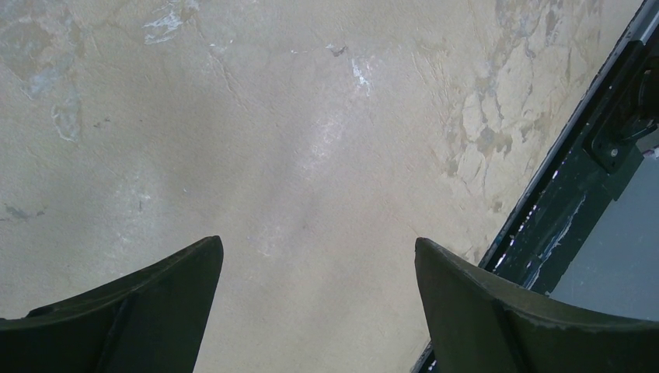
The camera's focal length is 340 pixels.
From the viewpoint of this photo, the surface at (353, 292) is 0.307 metres away.
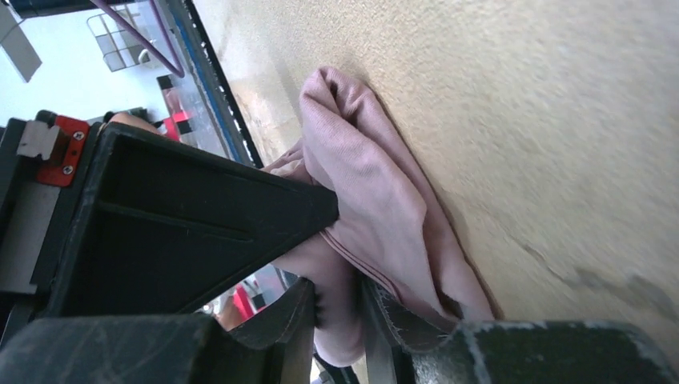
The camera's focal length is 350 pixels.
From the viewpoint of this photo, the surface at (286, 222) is 0.131 metres away.
